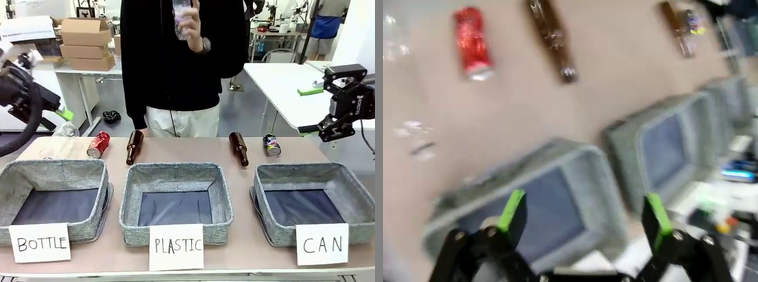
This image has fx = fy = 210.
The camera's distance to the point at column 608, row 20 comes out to 44.0 cm.
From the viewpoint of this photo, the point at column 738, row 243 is 82.6 cm away.
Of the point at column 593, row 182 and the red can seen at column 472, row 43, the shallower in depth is the red can seen at column 472, row 43.
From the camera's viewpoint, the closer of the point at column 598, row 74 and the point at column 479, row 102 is the point at column 479, row 102.
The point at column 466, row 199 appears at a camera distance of 26.3 cm.
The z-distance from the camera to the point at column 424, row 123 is 29.7 cm.
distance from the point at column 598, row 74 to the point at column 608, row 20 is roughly 15.1 cm
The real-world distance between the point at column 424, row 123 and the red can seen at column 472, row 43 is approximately 15.4 cm.
